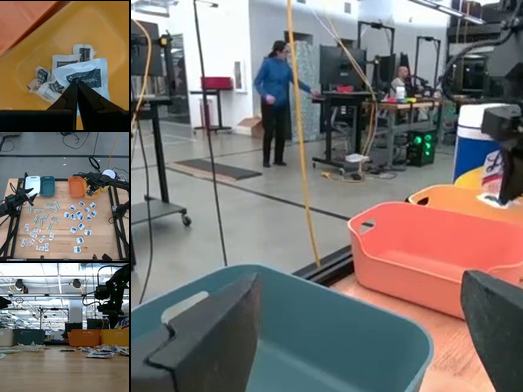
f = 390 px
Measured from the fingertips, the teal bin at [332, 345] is 9.1 inches away.
